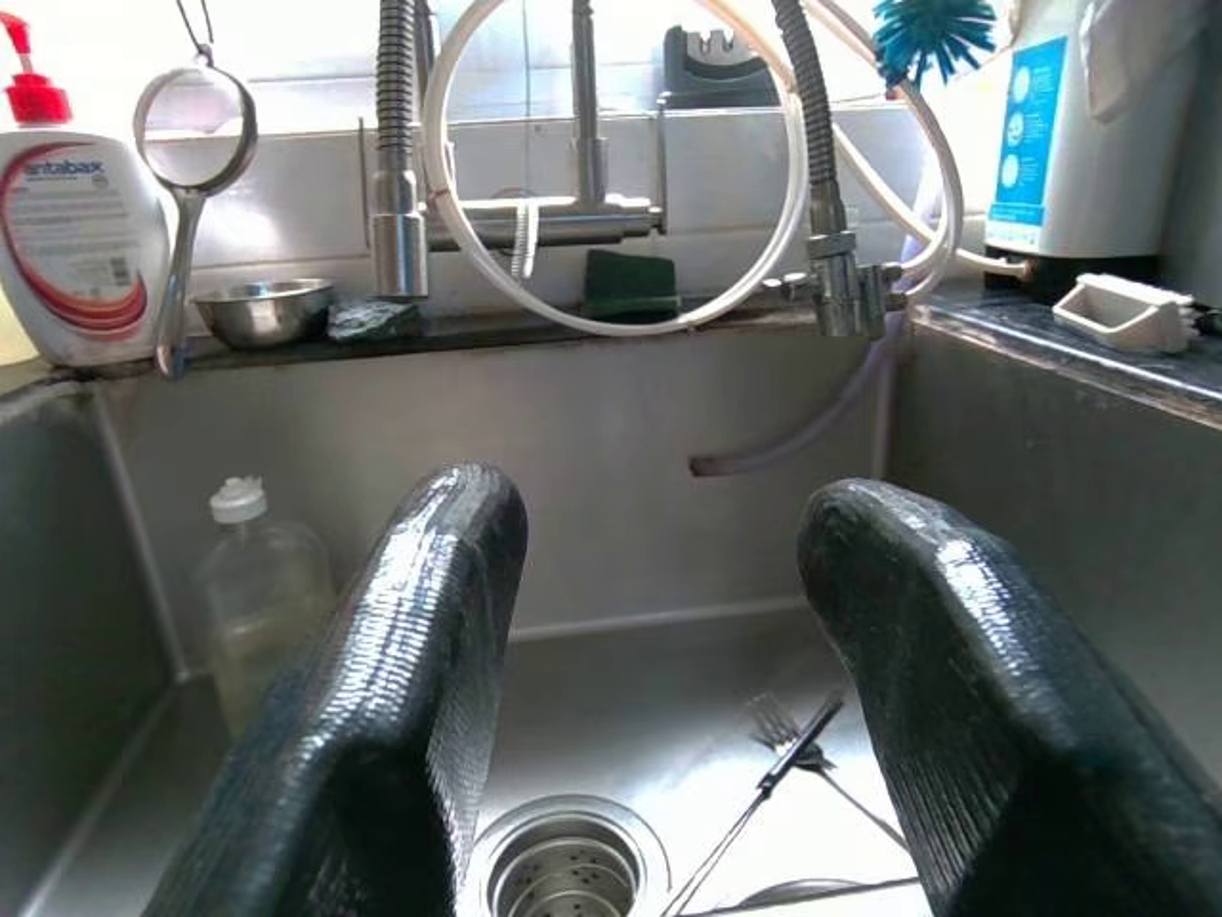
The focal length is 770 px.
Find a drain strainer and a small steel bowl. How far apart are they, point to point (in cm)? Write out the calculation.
Drain strainer: at (562, 854), depth ~ 39.4 cm
Small steel bowl: at (252, 316), depth ~ 46.1 cm
Difference across the image ~ 35.0 cm
Depth difference = 46.1 - 39.4 = 6.7 cm
Total distance = sqrt(difference across the image**2 + depth difference**2) = sqrt(35.0**2 + 6.7**2) = 35.6 cm
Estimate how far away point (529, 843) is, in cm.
39.8
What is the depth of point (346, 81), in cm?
55.4
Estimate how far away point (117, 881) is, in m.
0.377
